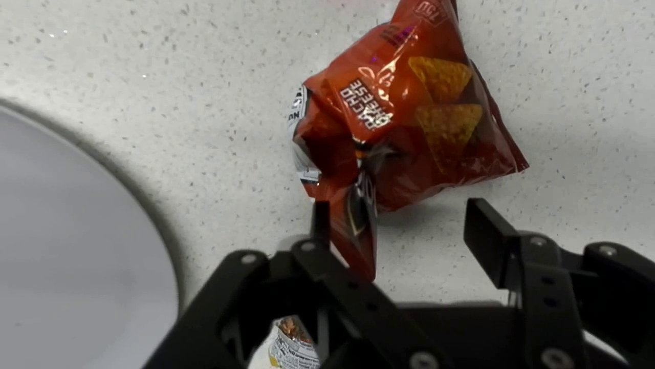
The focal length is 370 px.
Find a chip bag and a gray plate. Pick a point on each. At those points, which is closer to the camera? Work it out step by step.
Chip bag: at (399, 134), depth ~ 17.8 cm
Gray plate: at (89, 291), depth ~ 25.8 cm
Depths: 17.8 < 25.8
Answer: chip bag
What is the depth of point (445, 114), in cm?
18.6
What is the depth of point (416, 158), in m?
0.193
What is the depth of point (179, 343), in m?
0.082
